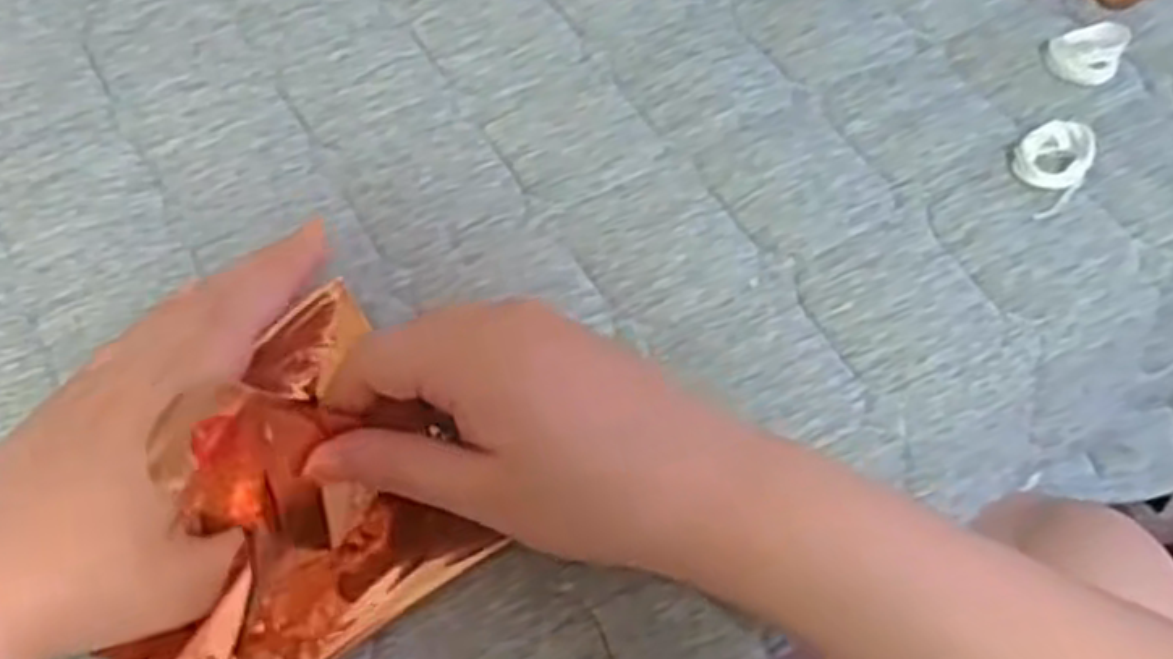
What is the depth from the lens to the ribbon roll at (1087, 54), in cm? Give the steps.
Edge pixels: (1043, 49), (1127, 49)
Real span across the line of sight ≈ 3.5 cm
Span in pixels = 1127 - 1043 = 84 px
Focal length ≈ 1150 px
Distance = focal length × real span / span in pixels = 1150 × 3.5 / 84 = 47.9 cm
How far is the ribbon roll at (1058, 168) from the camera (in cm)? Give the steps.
Edge pixels: (1015, 178), (1095, 134)
Real span across the line of sight ≈ 3.6 cm
Span in pixels = √((1095 - 1015)² + (178 - 134)²) = 91 px
Distance = focal length × real span / span in pixels = 1150 × 3.6 / 91 = 45.5 cm
